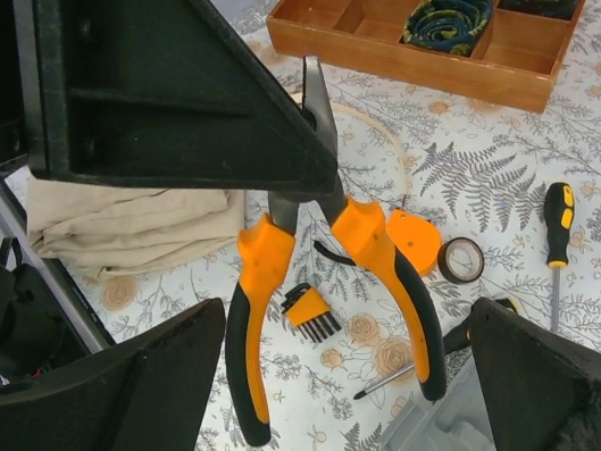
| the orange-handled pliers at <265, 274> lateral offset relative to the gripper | Left by 2.9 centimeters. |
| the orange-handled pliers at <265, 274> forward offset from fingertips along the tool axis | 1.6 centimeters. |
